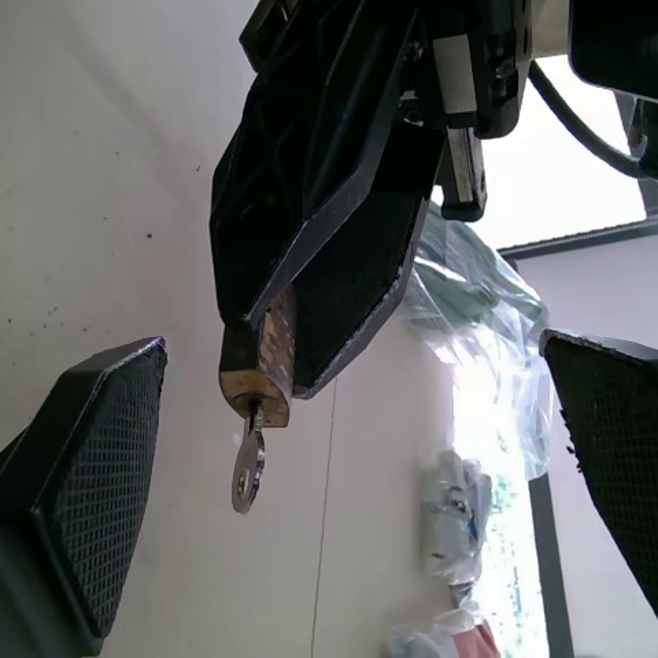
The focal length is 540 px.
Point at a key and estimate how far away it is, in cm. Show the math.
Position in the image: (248, 468)
Edges: (238, 511), (262, 413)
Size in pixels = √((262 - 238)² + (511 - 413)²) = 101 px
Actual size ≈ 1.6 cm
Depth = focal length · actual size / size in pixels = 540 · 1.6 / 101 = 8.6 cm
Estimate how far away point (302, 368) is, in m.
0.104
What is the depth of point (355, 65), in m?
0.086
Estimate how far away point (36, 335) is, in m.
0.154
